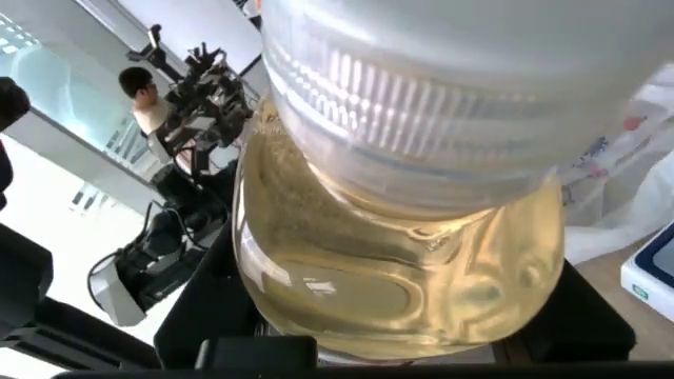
Question: Estimate the camera's range to the surface at (x=41, y=257).
Answer: 305 millimeters

Question: What's the camera depth reading for the surface at (x=87, y=353)?
Answer: 341 millimeters

Question: How far away does the surface at (x=616, y=275) sit from the point where this was shot?
Answer: 447 millimeters

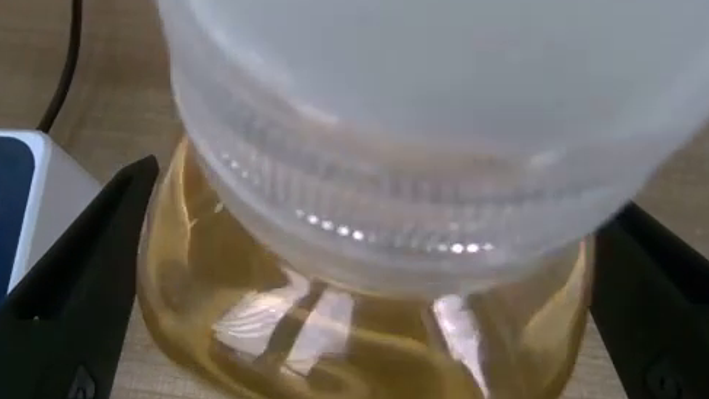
Question: Estimate the camera's range to the surface at (x=16, y=262).
Answer: 136 millimeters

Question: What's the camera depth reading for the surface at (x=29, y=18)?
Answer: 244 millimeters

Question: How far away does the surface at (x=96, y=112) sit from the point where this was shot?
Answer: 223 millimeters

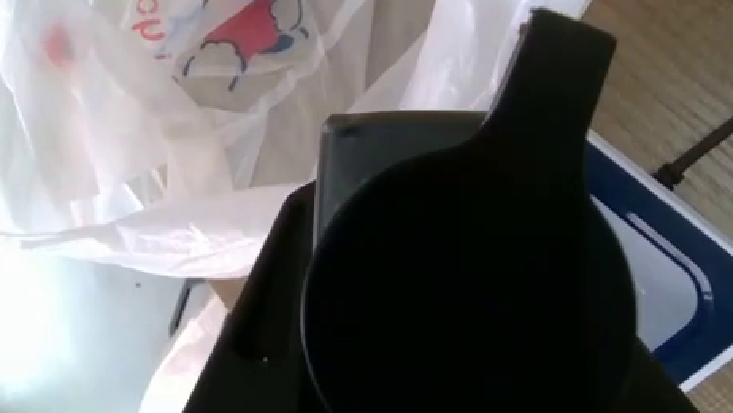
Question: Estimate the camera's range to the bag @ (x=153, y=86).
Answer: 267 millimeters

Question: What's the camera depth reading for the surface at (x=13, y=329)?
Answer: 1562 millimeters

Question: How far away does the surface at (x=178, y=232) sit from the point where this was shot?
Answer: 199 millimeters

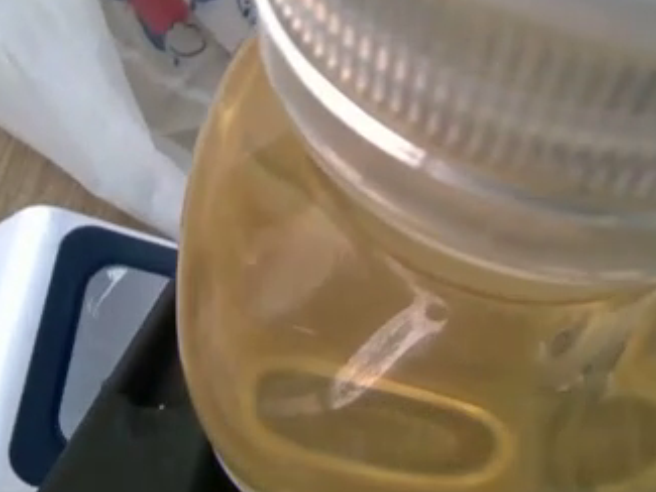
Question: Estimate the camera's range to the scanner @ (x=27, y=380).
Answer: 200 millimeters

Question: What's the camera depth reading for the bag @ (x=47, y=41)?
Answer: 223 millimeters

Question: How far away does the surface at (x=53, y=359) sit from the point where this was shot?
Answer: 207 millimeters

